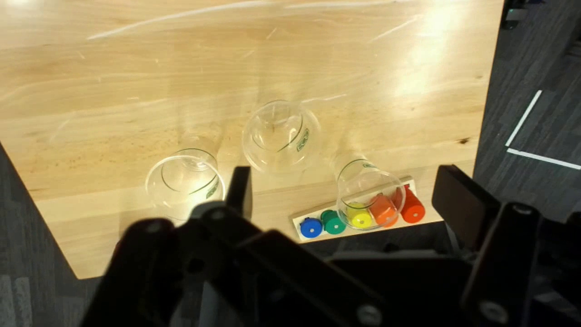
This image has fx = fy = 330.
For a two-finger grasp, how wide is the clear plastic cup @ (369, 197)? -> 11.1 centimeters
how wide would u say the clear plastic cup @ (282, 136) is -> 11.8 centimeters
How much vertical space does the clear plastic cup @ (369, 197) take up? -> 5.1 centimeters
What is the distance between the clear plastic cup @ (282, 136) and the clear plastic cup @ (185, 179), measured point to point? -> 16.6 centimeters
